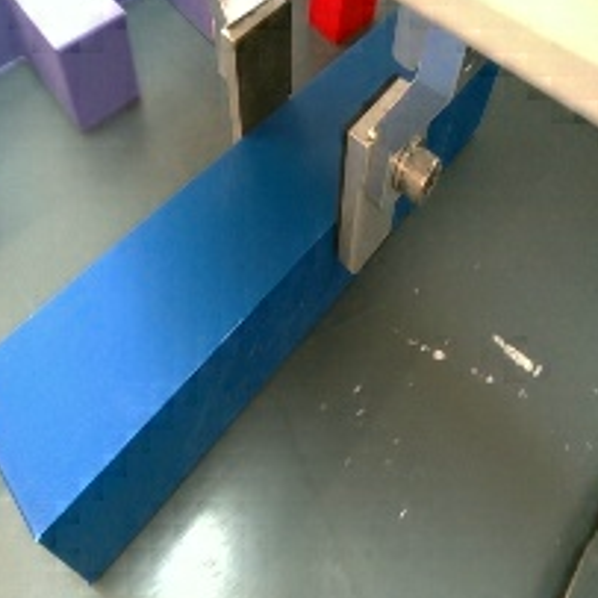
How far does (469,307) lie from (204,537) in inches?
4.29

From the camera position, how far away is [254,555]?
0.421ft

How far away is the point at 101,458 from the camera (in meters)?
0.094

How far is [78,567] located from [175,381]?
0.041 metres

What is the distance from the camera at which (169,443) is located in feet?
0.363

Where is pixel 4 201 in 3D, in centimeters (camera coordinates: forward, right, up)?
(17.2, -11.4, 2.8)

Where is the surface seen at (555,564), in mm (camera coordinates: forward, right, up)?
(135, 74, -57)

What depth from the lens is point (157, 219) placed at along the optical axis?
0.404 feet

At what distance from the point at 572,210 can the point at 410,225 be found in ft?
0.235

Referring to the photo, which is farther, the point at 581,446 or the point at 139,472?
the point at 581,446

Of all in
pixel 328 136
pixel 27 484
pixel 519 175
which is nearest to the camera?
pixel 27 484

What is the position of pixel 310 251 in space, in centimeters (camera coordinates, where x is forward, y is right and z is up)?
(12.3, 0.3, 0.9)

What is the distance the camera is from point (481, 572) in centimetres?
13.2

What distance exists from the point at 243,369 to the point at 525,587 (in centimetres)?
9.2

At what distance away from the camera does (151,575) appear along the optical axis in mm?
124

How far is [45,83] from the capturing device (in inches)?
7.89

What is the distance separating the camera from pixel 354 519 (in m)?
0.135

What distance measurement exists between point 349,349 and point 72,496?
0.308 ft

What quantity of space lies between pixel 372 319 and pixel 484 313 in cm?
4.2

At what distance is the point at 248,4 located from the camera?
0.131 m

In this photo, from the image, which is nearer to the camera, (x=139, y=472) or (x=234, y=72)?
(x=139, y=472)

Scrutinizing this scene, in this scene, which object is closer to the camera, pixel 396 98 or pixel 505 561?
pixel 396 98

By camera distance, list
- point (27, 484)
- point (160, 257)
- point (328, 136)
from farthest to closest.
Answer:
1. point (328, 136)
2. point (160, 257)
3. point (27, 484)
